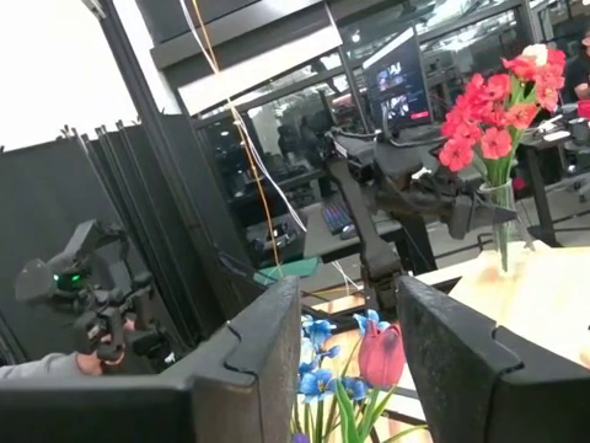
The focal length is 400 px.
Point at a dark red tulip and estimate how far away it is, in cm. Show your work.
Position in the image: (381, 355)
Opposite edges: (377, 387), (387, 327)
Apparent size = √((387 − 377)² + (387 − 327)²) = 61 px
Physical size ≈ 4.5 cm
Depth = focal length × physical size / apparent size = 400 × 4.5 / 61 = 29.5 cm
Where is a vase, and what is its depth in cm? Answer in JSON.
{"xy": [497, 195], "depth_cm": 57.6}
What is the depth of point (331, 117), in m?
3.592
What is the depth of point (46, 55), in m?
2.669
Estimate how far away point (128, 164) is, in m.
2.889
